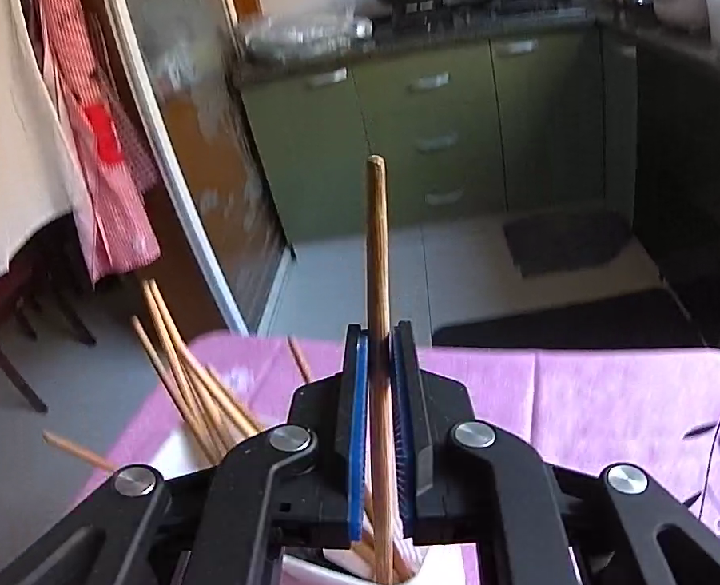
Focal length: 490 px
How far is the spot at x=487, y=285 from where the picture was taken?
5.4 feet.
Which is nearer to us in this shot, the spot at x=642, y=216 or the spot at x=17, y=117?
The spot at x=17, y=117.
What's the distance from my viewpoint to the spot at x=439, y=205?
6.1 feet.
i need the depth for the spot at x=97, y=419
4.9 feet.
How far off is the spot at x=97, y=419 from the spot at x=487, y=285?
4.7 feet.
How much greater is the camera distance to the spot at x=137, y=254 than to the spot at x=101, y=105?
0.6 feet.
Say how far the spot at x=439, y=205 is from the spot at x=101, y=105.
4.1 feet.
